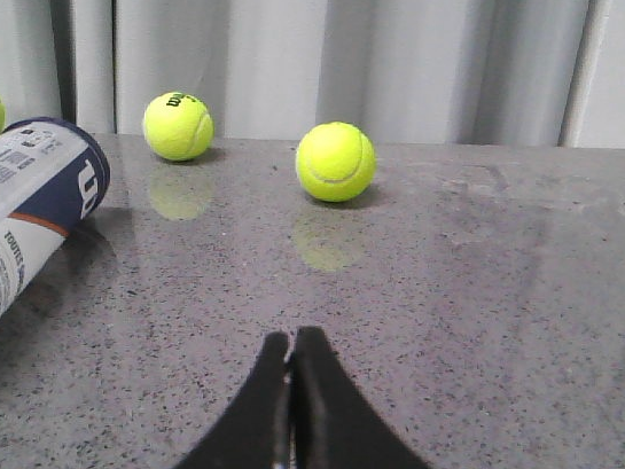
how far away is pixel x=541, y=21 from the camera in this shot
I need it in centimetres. 63.3
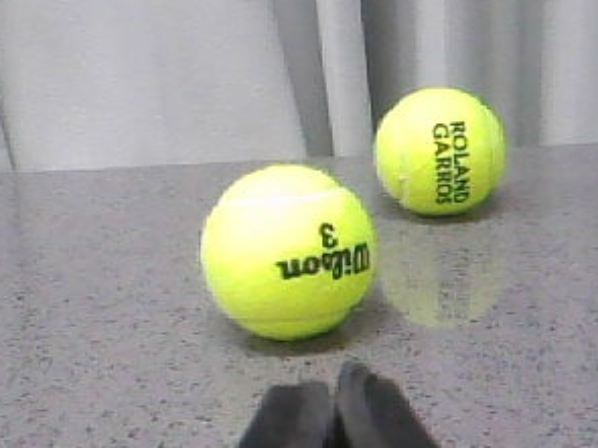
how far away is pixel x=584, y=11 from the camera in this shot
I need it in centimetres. 63.7
